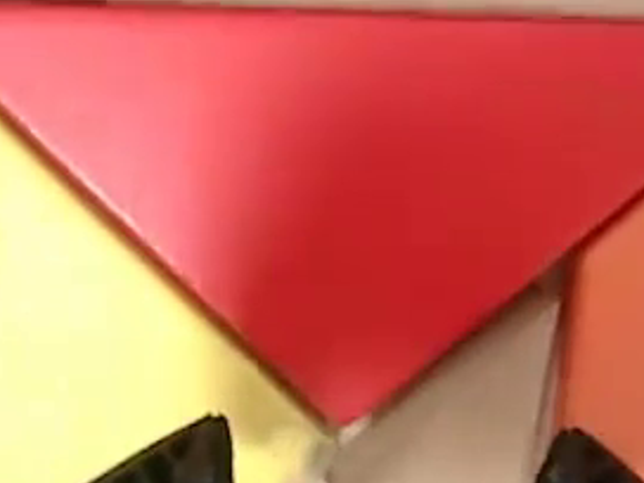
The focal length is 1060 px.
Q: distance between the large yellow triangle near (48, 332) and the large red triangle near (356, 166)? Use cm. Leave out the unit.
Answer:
4.2
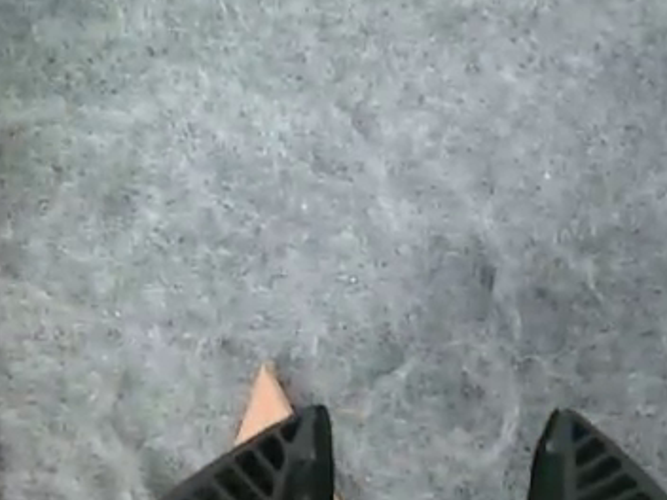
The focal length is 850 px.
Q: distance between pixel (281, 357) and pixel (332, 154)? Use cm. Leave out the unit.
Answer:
5.1
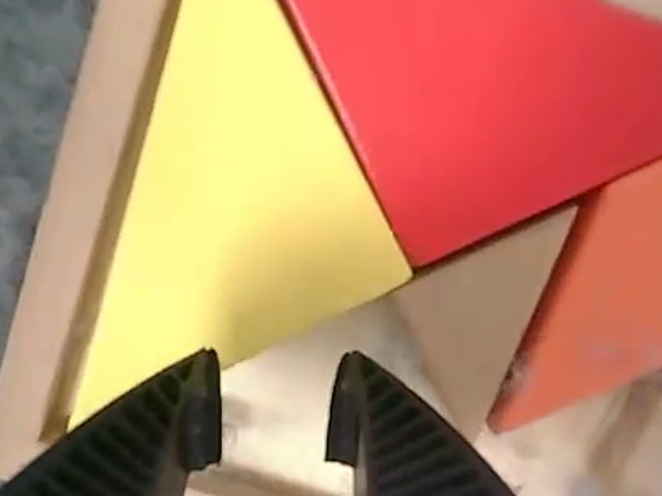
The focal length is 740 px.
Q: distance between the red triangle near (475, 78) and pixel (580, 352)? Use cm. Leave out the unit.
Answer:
5.1
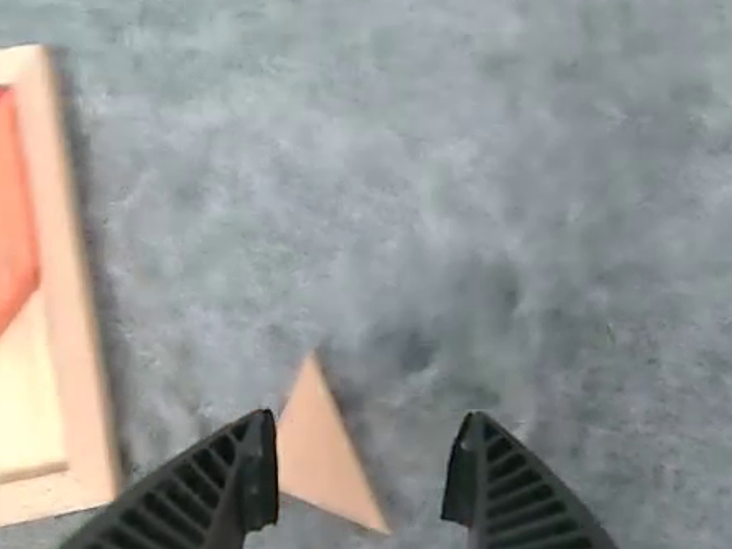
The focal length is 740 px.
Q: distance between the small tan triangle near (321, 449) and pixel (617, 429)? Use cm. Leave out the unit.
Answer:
7.7
